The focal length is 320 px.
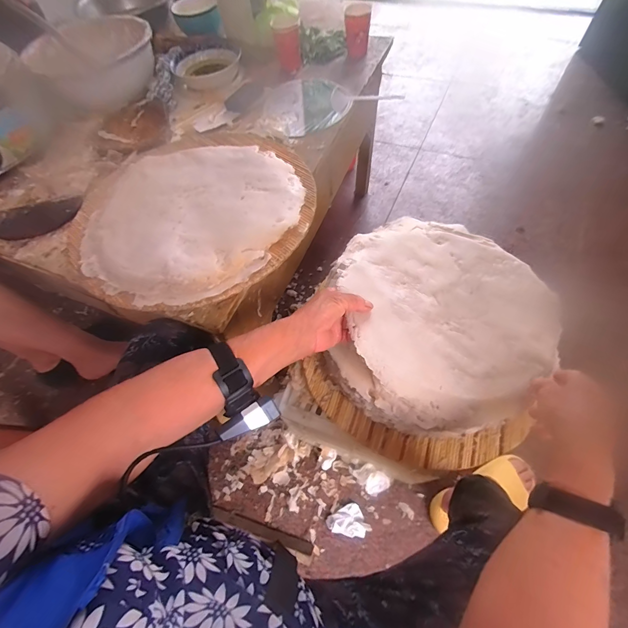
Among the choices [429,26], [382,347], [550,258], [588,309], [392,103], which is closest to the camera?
[382,347]

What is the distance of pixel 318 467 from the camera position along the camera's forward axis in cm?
76.2

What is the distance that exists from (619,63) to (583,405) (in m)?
1.850

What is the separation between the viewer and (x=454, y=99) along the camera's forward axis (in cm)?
142.9

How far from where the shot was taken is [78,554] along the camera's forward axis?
8.77 inches

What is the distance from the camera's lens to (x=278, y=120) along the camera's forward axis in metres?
0.669

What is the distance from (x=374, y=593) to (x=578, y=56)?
7.604ft

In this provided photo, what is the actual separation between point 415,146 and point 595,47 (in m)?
1.015

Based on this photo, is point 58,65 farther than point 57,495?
Yes

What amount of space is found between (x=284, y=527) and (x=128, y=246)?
665 mm

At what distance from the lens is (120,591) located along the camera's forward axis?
201 mm

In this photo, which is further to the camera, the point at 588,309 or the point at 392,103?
the point at 392,103

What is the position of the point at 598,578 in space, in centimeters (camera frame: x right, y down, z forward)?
(22.5, 20.9, 25.0)

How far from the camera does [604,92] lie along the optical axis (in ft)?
4.536

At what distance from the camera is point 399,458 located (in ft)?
1.711

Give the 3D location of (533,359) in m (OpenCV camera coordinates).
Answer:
(0.316, 0.066, 0.455)

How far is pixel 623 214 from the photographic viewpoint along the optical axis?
1.086 m

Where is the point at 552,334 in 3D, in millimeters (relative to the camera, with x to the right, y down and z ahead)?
(357, 30, 475)

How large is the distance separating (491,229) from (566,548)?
1.051 metres

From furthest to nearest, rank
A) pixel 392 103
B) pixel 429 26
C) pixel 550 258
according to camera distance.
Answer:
1. pixel 429 26
2. pixel 392 103
3. pixel 550 258

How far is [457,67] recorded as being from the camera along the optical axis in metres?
1.600

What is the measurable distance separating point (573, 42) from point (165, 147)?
2147mm

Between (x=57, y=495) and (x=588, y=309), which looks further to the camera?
(x=588, y=309)
